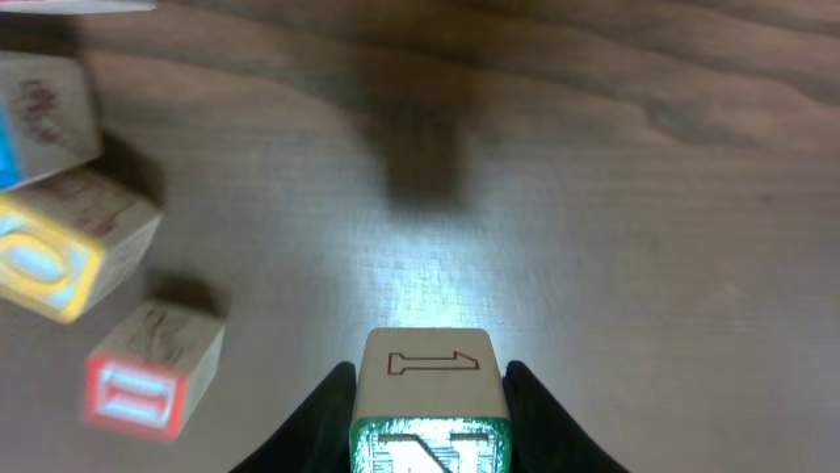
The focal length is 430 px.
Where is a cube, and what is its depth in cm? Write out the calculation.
Pixel: (429, 413)
Endpoints: (356, 400), (505, 400)
Size in the image = 505 − 356 = 149 px
Physical size ≈ 2.7 cm
Depth = focal length × physical size / size in the image = 430 × 2.7 / 149 = 7.8 cm
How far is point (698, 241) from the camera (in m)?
0.148
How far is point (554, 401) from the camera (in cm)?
7.5
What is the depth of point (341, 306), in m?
0.159
